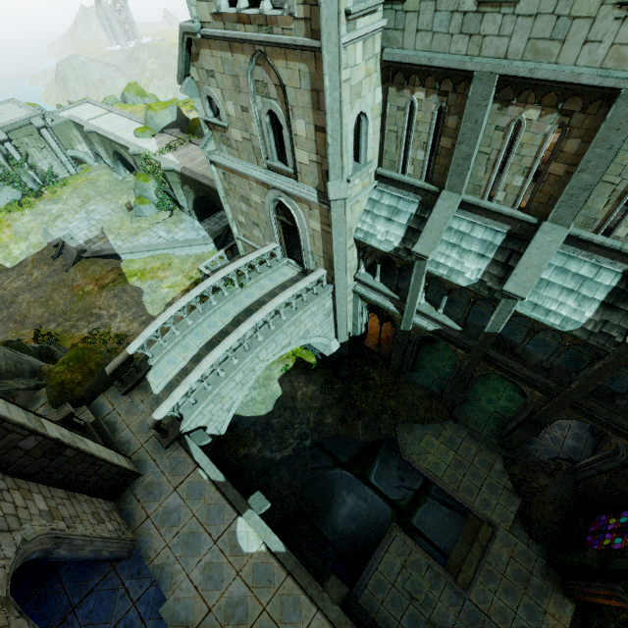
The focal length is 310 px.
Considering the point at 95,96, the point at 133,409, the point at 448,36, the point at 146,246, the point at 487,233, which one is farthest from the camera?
the point at 95,96

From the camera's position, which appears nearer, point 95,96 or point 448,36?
point 448,36

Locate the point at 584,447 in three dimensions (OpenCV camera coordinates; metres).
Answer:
(13.16, 6.52, 15.28)

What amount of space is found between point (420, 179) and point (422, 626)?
55.9ft

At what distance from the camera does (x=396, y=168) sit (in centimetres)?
1176

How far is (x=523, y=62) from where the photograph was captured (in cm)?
751

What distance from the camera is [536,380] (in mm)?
12016

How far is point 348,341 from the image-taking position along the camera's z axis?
770 inches

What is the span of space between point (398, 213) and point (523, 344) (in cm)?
678

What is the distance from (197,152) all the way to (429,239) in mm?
22447

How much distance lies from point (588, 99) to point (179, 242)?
2591cm

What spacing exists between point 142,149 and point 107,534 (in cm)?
2811

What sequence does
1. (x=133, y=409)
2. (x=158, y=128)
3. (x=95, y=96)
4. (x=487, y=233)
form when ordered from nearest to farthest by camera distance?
(x=487, y=233)
(x=133, y=409)
(x=158, y=128)
(x=95, y=96)

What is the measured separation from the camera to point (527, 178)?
30.0 feet

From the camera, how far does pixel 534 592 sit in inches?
492

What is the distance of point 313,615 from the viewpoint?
8.12m

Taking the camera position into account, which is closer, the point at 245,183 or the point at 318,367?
the point at 245,183

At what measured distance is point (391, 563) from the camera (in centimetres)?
1341

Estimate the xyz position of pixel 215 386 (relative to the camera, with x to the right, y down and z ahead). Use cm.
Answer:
(-367, 269, 1170)

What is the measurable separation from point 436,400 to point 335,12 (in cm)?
1661

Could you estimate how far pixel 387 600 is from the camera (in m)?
12.8

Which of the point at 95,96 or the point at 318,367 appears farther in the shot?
the point at 95,96

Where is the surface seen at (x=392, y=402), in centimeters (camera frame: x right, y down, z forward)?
(436, 496, 1755)
